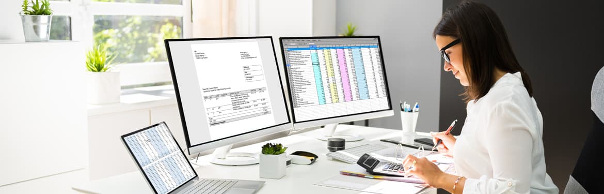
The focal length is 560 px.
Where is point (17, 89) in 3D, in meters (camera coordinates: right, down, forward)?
(-1.17, -0.03, 2.29)

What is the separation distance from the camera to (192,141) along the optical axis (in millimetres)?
1803

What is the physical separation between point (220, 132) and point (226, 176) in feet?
0.51

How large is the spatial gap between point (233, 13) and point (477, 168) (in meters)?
2.63

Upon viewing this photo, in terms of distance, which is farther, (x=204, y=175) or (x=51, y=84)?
(x=51, y=84)

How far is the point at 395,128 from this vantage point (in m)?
4.01

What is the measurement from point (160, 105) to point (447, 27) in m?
1.91

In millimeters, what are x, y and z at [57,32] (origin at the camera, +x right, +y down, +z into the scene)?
(-1388, -366, 3156)

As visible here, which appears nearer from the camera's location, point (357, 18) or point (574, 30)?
point (574, 30)

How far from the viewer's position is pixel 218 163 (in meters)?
2.01

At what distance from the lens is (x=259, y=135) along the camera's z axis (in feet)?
6.77

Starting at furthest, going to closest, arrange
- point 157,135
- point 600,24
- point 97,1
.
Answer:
point 97,1 > point 600,24 > point 157,135

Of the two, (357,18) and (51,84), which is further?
(357,18)

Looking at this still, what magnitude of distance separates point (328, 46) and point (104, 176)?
139cm

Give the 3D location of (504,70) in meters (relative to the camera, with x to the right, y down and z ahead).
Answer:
(0.59, -0.08, 1.64)

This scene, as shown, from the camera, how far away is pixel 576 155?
284 cm

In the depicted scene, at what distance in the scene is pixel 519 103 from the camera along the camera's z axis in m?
1.53

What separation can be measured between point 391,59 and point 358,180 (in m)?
2.20

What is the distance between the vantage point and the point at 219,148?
6.79ft

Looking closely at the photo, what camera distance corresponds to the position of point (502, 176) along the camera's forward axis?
1495 mm

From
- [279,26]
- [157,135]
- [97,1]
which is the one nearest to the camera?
[157,135]

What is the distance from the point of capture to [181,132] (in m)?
3.28

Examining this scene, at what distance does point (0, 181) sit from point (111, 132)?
0.67 metres
